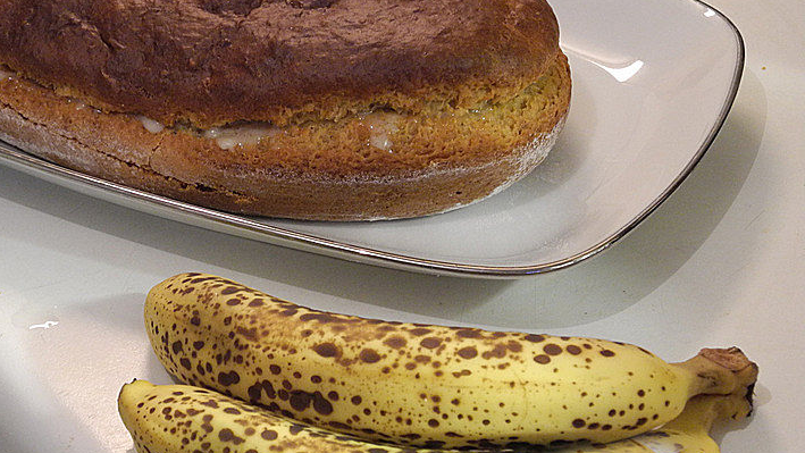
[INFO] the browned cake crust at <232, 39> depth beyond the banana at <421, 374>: 106 millimeters
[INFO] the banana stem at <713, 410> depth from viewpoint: 506 millimeters
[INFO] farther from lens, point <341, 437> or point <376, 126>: point <376, 126>
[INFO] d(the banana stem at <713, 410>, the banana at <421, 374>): 114 millimeters
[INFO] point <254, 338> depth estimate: 482 millimeters
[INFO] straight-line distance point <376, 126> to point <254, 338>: 119 millimeters
